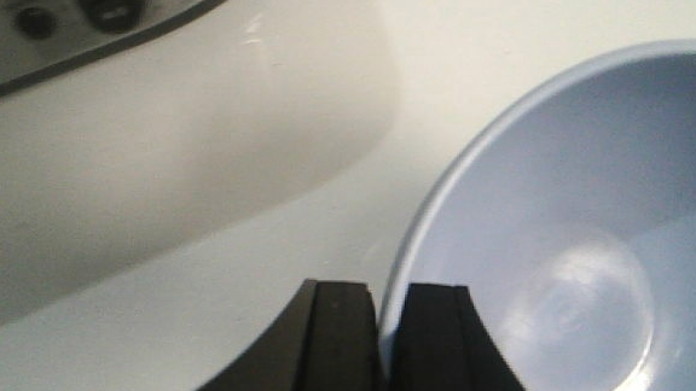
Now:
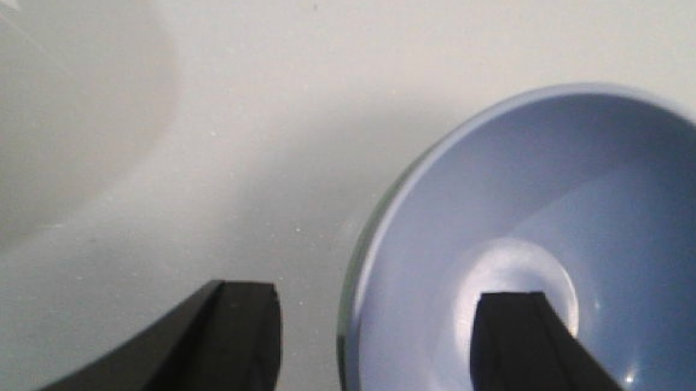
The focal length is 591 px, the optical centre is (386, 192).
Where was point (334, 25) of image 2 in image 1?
[503, 61]
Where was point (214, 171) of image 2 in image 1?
[409, 164]
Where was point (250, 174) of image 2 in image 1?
[435, 168]
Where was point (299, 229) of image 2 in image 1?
hidden
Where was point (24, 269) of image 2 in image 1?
[273, 224]
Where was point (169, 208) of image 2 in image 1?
[376, 188]
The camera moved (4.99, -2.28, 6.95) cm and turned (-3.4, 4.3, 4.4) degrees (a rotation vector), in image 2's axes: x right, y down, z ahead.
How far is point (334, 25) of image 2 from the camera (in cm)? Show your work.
Same point in image 1: (503, 61)
Lens distortion: small
Without the rotation = (503, 61) rotated by (3.4, -4.3, -4.4) degrees = (447, 18)
Shift in x = 447 - 334 = 113 px
Pixels from centre = 447 - 386 = 61 px
Depth = (focal length * move right - pixels from centre * move ahead) / shift = (591 * 4.99 - 61 * 6.95) / 113 = (2949.09 - 423.95) / 113 = 2525.14 / 113 = 22.3 cm
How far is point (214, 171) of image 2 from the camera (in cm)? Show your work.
Same point in image 1: (409, 164)
Lens distortion: small
Without the rotation = (409, 164) rotated by (3.4, -4.3, -4.4) degrees = (361, 129)
Shift in x = 361 - 214 = 147 px
Pixels from centre = 361 - 386 = -25 px
Depth = (focal length * move right - pixels from centre * move ahead) / shift = (591 * 4.99 - (-25) * 6.95) / 147 = (2949.09 - (-173.75)) / 147 = 3122.84 / 147 = 21.2 cm
